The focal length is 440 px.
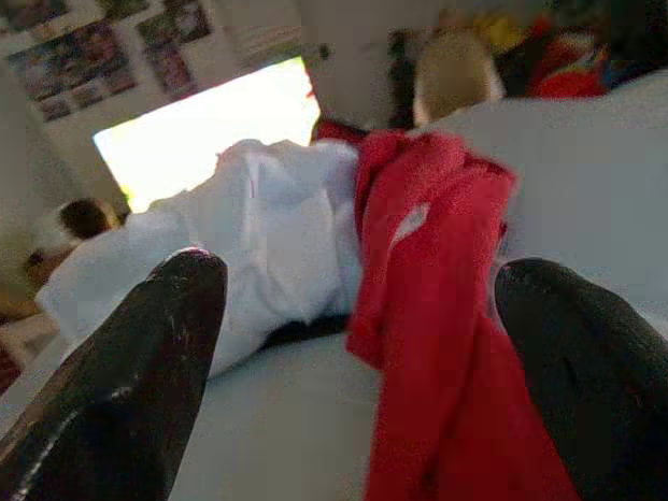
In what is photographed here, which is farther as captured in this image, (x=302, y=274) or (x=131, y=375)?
(x=302, y=274)

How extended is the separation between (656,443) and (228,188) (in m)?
0.308

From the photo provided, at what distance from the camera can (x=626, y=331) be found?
6.6cm

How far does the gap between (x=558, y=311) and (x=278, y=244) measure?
0.251 meters

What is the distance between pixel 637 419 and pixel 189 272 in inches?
3.01

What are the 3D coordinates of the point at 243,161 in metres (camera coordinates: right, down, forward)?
(-0.070, -0.068, 0.340)

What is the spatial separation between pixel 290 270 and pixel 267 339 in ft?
0.182

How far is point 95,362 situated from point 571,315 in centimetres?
7.5

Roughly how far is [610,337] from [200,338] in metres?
0.071

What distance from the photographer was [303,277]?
0.308m

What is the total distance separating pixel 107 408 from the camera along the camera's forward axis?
57 millimetres

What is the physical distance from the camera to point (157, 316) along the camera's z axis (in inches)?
2.71

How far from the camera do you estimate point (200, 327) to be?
84 mm

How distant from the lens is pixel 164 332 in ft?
0.221

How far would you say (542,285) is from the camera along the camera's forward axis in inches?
3.38

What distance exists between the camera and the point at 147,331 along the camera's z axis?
0.066 m

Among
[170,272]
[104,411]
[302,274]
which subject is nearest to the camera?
[104,411]

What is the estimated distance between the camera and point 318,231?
317 mm

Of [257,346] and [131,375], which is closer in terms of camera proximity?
[131,375]

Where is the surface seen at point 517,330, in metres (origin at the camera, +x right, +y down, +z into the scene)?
(0.041, 0.018, 0.096)

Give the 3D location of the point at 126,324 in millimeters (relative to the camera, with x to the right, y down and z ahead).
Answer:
(-32, 11, 67)

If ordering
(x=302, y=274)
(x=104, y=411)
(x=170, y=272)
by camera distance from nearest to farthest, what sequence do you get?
(x=104, y=411), (x=170, y=272), (x=302, y=274)

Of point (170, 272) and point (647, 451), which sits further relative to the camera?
point (170, 272)
